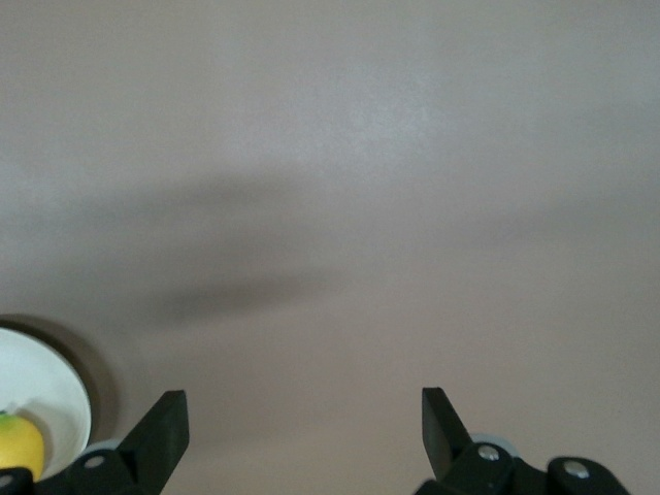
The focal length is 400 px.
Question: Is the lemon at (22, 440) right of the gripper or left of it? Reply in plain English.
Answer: The lateral correction needed for the lemon at (22, 440) is to the left.

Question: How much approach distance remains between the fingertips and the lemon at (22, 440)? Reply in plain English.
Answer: The forward distance from the fingertips along the approach axis to the lemon at (22, 440) is 22.3 cm.

